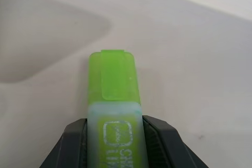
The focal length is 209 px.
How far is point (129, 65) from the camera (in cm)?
10.3
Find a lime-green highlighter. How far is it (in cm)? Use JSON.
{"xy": [114, 118], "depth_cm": 8.5}
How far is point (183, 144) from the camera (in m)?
0.067
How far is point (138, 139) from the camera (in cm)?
8.0
